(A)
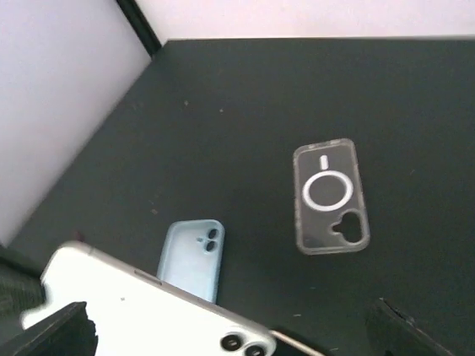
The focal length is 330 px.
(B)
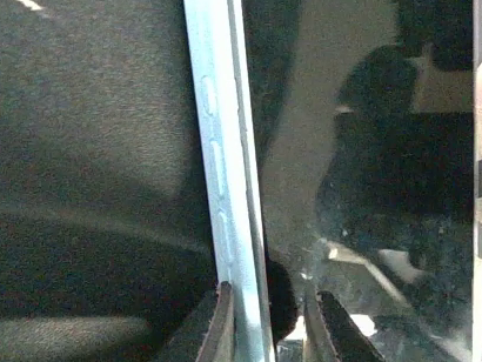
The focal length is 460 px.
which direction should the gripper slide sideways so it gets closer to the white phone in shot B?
right
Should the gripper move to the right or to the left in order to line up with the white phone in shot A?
left
